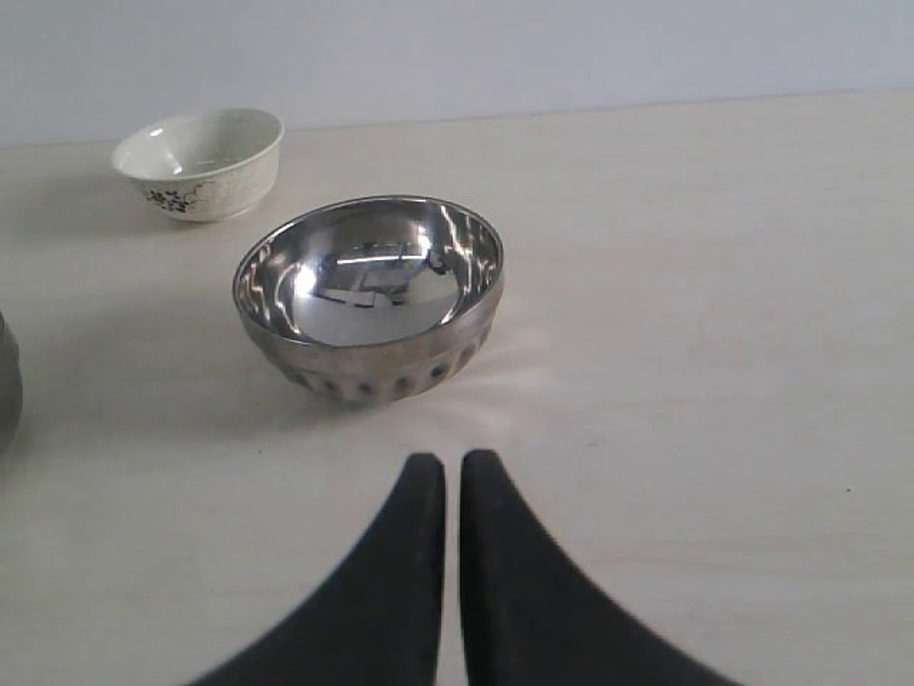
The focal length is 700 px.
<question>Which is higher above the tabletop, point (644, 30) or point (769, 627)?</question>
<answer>Point (644, 30) is higher.</answer>
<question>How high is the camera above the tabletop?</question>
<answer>The camera is at 25.8 centimetres.</answer>
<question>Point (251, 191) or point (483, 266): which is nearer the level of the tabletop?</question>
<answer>It's point (251, 191).</answer>
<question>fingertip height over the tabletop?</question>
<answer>The drop is 16.0 centimetres.</answer>
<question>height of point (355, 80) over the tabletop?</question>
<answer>Its height is 4.1 centimetres.</answer>
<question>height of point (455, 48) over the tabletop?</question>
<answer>It's 6.3 centimetres up.</answer>
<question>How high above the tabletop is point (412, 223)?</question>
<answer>It's 6.3 centimetres up.</answer>
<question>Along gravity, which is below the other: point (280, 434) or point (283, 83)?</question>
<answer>Point (280, 434) is lower.</answer>
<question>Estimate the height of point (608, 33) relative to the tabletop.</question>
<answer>Its height is 6.5 centimetres.</answer>
